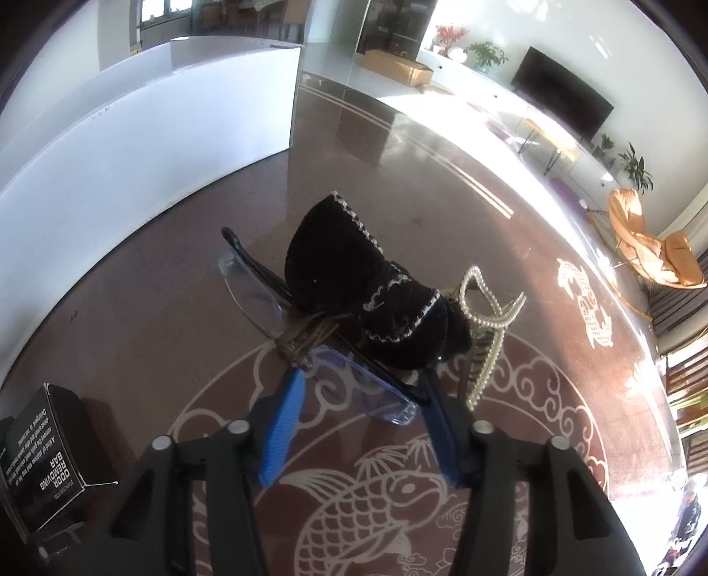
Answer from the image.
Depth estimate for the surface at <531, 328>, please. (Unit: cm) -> 17.7 cm.
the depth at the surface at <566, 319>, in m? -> 0.193 m.
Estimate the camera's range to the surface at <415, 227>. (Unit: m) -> 0.195 m.
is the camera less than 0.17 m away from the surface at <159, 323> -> Yes.
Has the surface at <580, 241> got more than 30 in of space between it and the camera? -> Yes.
